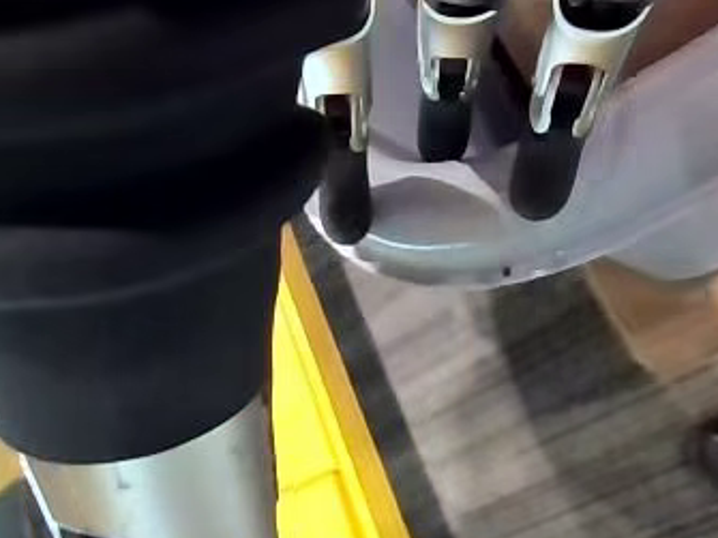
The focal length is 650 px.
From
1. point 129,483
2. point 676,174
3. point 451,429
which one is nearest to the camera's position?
point 129,483

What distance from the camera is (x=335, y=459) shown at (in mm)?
493

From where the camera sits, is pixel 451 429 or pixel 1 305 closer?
pixel 1 305

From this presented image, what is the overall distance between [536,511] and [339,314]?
0.302 m

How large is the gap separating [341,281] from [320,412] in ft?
0.902

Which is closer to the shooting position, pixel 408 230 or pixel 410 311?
pixel 408 230

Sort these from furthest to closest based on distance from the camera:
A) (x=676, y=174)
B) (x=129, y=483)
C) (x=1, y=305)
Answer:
(x=676, y=174) > (x=129, y=483) > (x=1, y=305)

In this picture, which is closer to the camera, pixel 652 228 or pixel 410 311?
pixel 652 228

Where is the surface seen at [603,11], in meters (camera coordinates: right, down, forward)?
(0.043, -0.046, 0.119)

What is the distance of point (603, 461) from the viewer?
594 mm

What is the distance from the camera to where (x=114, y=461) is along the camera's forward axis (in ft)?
0.268

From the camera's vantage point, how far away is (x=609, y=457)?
1.941 feet

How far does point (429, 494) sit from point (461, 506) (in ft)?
0.118

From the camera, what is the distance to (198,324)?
75 mm

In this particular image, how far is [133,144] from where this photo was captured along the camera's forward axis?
0.061 meters

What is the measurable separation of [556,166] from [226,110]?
108 millimetres

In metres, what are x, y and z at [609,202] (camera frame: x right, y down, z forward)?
(0.062, -0.016, 0.164)

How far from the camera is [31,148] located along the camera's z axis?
57mm

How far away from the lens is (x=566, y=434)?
0.614m

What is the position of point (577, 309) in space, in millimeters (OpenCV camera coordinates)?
(213, 39, 635)

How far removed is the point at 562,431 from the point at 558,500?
64 millimetres

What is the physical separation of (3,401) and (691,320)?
0.432 metres

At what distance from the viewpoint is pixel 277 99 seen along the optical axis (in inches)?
2.53
